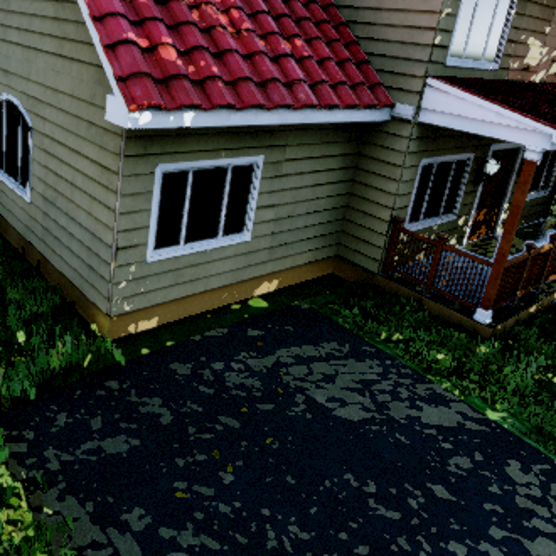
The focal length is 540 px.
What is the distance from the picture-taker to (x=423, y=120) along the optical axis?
9065 millimetres

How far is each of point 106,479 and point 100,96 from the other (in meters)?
4.35

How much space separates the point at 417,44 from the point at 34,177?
6588 mm

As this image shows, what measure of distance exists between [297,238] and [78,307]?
3.90 meters

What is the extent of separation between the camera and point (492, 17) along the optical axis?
968cm

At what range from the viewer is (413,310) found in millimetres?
9732

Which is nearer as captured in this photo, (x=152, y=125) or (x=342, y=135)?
(x=152, y=125)

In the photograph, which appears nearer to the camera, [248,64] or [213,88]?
[213,88]

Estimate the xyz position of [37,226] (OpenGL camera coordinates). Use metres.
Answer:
(-3.97, 0.83, -8.35)

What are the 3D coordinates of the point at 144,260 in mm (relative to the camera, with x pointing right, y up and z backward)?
(-1849, 255, -7233)

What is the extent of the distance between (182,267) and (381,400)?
3.12 metres

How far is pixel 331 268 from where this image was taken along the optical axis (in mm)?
10873

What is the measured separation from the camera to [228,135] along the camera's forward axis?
24.3 feet

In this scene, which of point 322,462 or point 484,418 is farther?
point 484,418

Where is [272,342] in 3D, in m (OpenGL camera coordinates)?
(-0.15, -0.87, -8.15)

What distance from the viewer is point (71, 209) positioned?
292 inches

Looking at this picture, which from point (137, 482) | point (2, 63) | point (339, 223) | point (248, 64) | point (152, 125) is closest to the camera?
point (137, 482)

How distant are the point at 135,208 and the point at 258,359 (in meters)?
2.67

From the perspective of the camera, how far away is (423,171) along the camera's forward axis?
10.1 m

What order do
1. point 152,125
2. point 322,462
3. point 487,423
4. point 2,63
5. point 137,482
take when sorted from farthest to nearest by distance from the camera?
point 2,63 → point 487,423 → point 322,462 → point 152,125 → point 137,482

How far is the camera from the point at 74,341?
271 inches

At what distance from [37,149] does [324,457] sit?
5942mm

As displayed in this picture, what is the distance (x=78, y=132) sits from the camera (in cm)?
687
